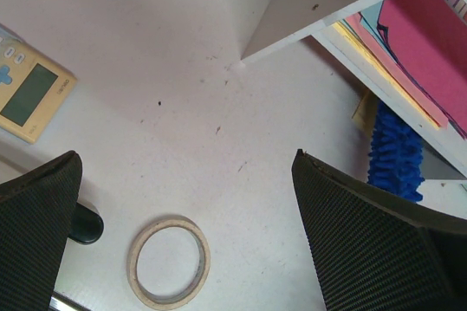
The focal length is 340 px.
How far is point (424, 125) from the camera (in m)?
0.403
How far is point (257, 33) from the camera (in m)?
0.459
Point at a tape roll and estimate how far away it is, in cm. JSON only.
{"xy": [158, 302], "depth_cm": 35.0}
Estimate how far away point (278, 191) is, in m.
0.447
